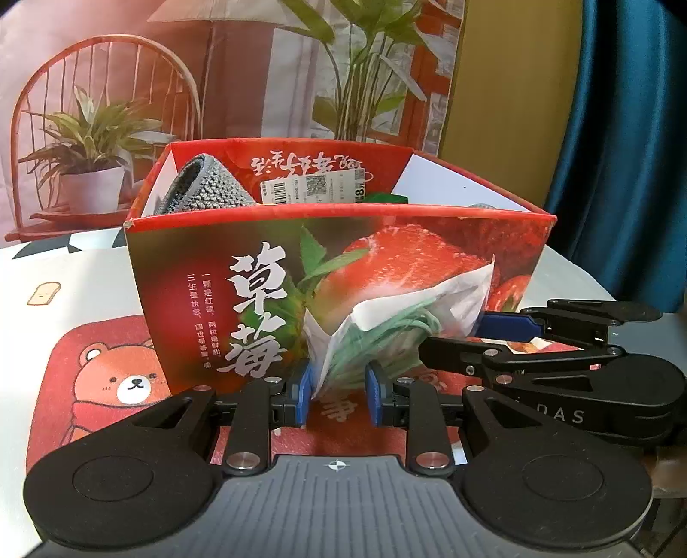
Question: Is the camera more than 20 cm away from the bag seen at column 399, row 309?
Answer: no

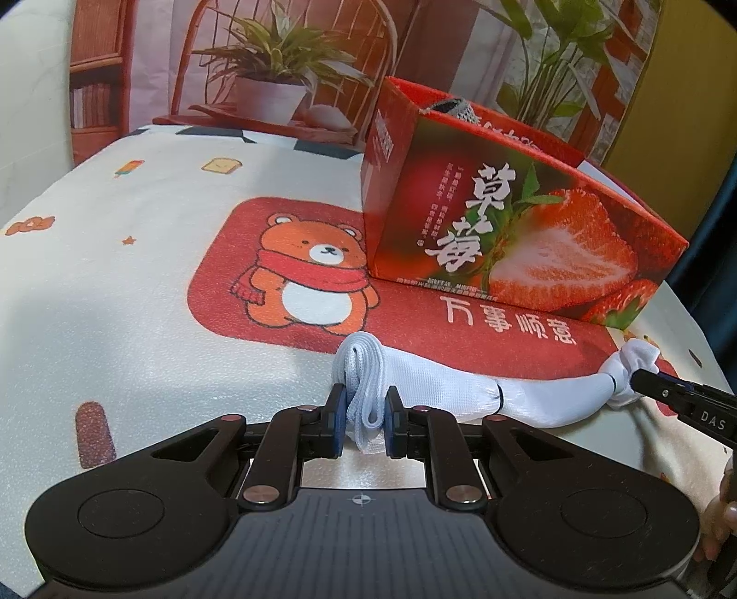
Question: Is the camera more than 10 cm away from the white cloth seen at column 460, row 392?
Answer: yes

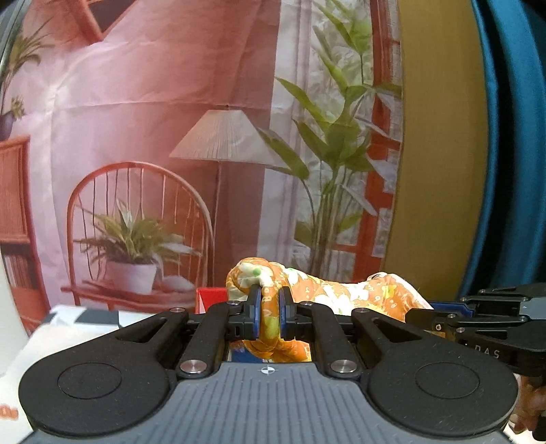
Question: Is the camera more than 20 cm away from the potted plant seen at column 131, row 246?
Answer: yes

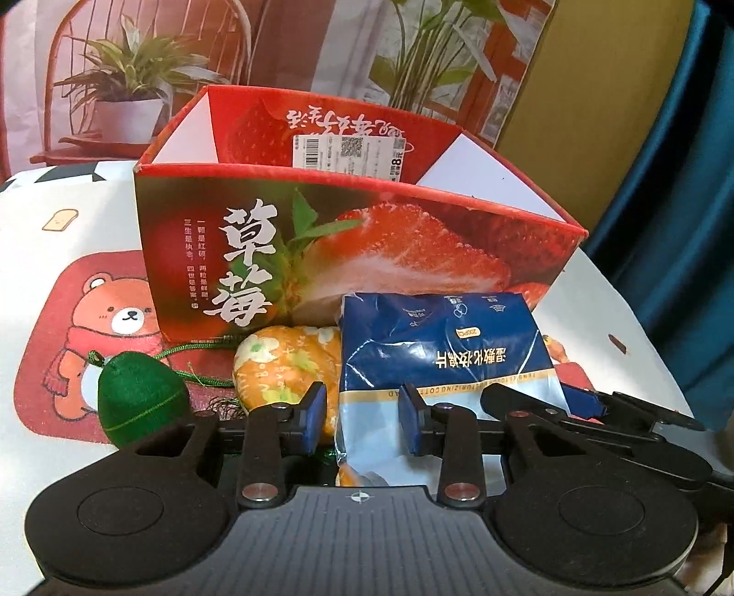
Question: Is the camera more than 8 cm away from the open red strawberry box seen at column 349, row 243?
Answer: yes

